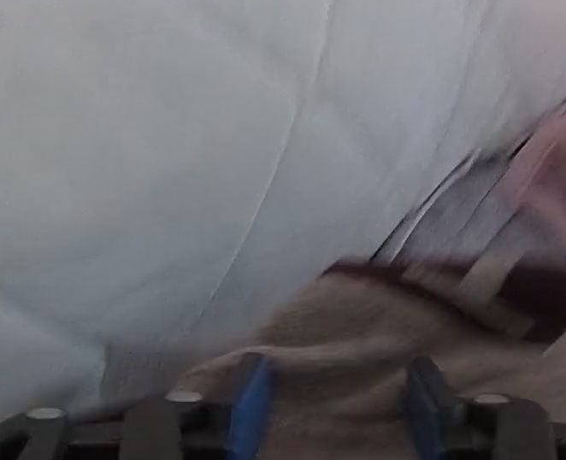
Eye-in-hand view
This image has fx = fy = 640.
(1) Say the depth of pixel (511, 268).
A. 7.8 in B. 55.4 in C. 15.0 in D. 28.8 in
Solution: A.
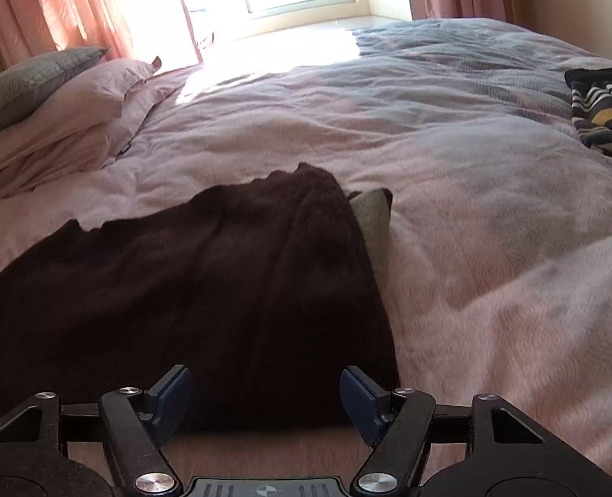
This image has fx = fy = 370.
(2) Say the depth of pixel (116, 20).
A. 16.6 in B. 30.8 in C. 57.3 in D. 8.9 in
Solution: C.
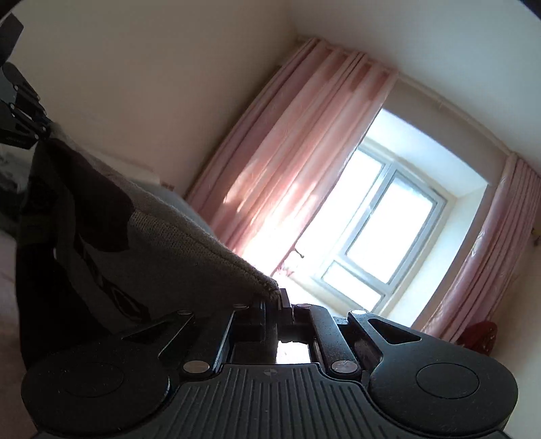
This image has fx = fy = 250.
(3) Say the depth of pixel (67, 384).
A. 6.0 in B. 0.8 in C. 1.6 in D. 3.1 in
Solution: C.
